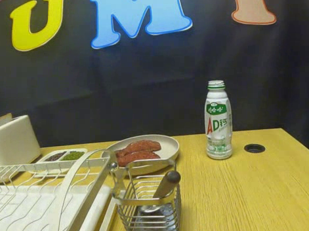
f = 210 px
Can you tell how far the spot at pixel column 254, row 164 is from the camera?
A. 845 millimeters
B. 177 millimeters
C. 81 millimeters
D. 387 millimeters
D.
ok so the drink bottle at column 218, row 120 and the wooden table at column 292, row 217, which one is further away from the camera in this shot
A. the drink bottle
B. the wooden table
A.
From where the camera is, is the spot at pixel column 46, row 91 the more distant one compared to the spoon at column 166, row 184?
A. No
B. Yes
B.
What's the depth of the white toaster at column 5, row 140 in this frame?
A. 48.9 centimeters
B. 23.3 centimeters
A.
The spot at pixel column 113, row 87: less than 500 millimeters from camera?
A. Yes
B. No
B.
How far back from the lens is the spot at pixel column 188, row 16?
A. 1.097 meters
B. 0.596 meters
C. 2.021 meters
B.
